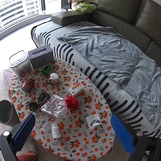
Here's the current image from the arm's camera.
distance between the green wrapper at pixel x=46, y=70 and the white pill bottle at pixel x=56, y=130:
0.41 meters.
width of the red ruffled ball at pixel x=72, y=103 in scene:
0.07 meters.
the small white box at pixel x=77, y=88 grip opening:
0.06 meters.
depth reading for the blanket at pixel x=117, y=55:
0.73 meters.
